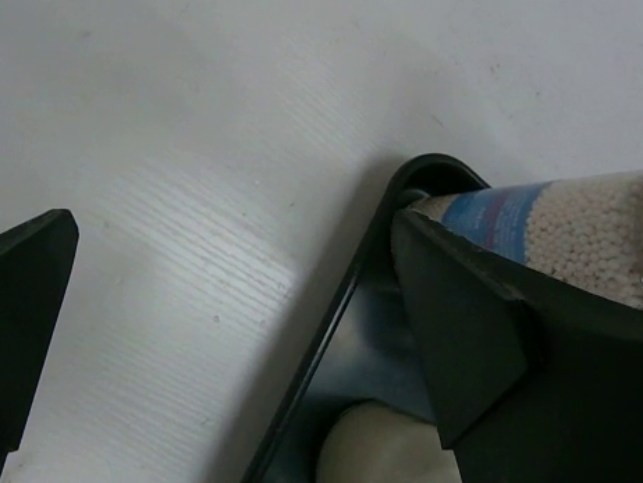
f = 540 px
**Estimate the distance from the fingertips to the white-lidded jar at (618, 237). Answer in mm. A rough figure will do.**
140

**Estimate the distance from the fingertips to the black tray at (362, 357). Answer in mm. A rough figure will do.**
172

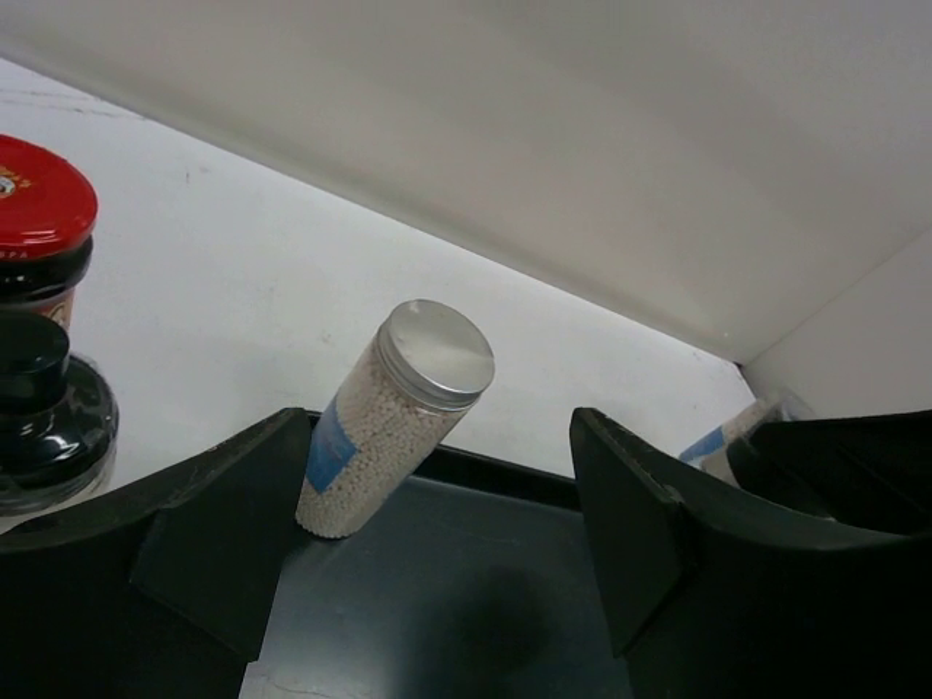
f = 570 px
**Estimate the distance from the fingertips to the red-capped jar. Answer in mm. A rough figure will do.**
187

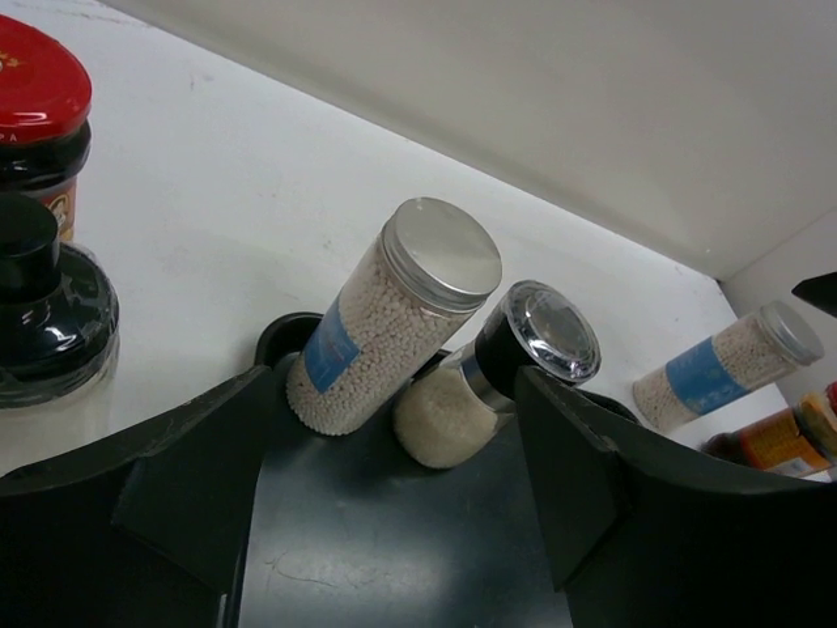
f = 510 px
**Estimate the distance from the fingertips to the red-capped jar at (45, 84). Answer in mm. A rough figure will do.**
170

